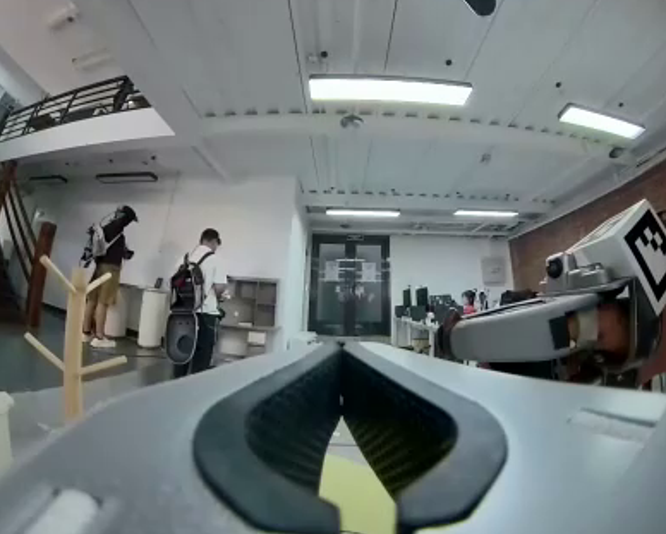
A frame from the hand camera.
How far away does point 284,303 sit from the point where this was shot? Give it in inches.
139

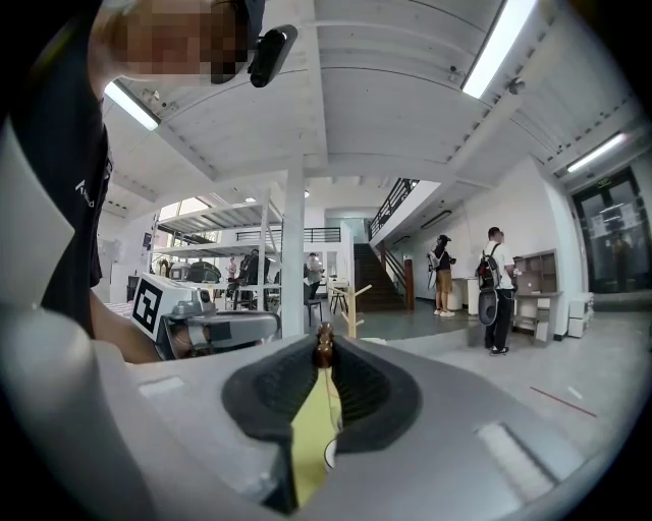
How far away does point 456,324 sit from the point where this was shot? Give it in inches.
82

